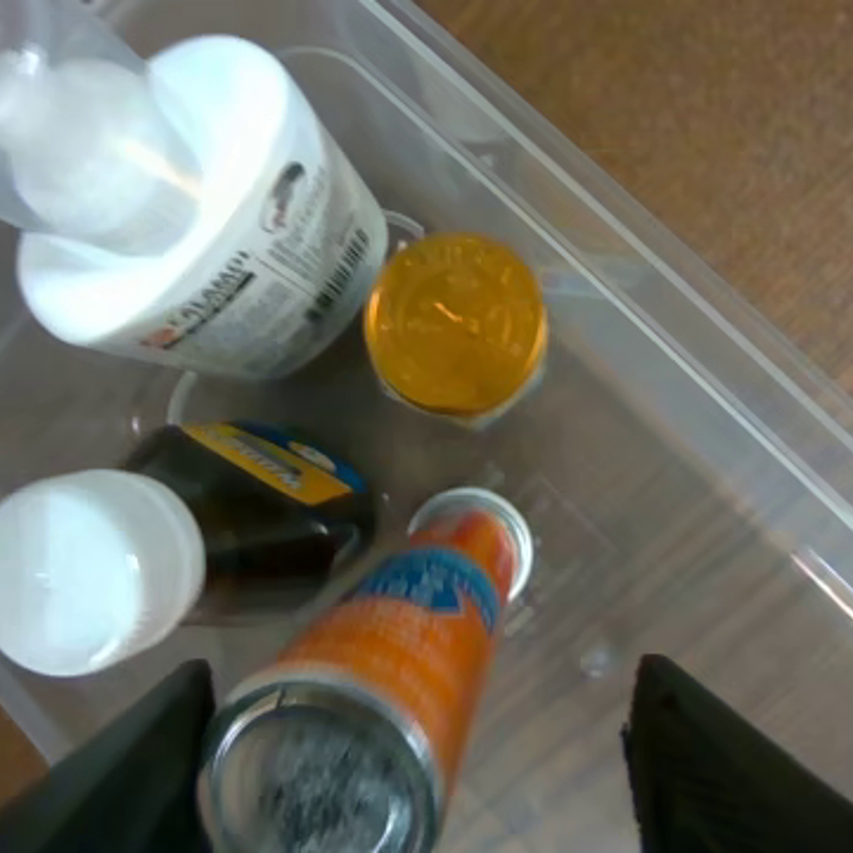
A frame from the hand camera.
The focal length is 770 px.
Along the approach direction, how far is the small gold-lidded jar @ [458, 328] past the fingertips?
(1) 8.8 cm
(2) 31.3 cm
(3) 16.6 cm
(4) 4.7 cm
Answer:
1
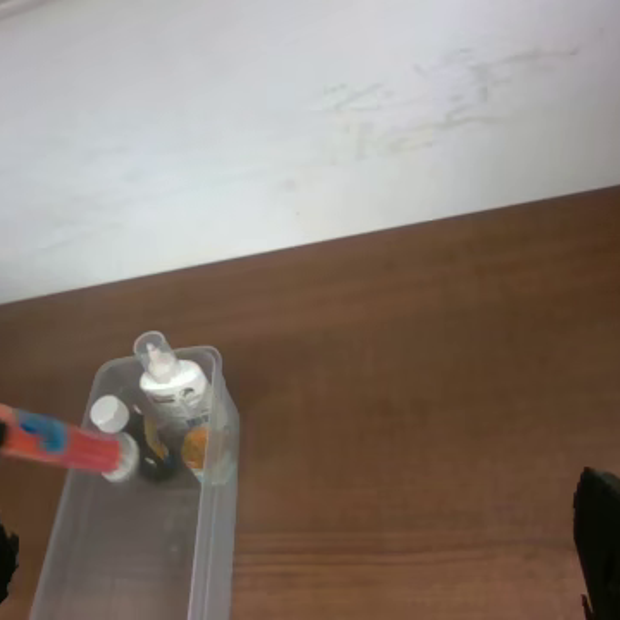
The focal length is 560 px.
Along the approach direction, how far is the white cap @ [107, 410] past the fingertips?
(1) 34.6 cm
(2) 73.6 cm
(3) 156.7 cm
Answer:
1
